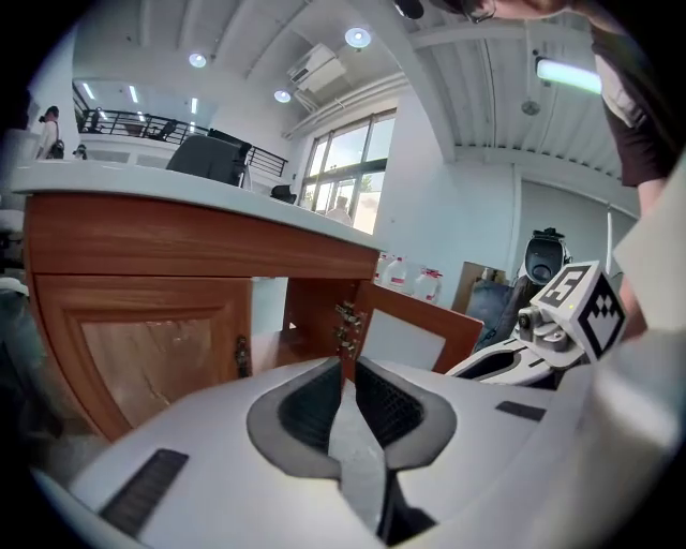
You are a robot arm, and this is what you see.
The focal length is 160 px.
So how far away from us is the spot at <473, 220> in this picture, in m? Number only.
2.013

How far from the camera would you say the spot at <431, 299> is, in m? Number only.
1.789

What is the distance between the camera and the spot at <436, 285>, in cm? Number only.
178.7

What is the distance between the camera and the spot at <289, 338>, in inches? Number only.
19.6

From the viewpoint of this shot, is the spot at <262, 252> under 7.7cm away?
No

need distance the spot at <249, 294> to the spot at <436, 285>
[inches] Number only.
79.1

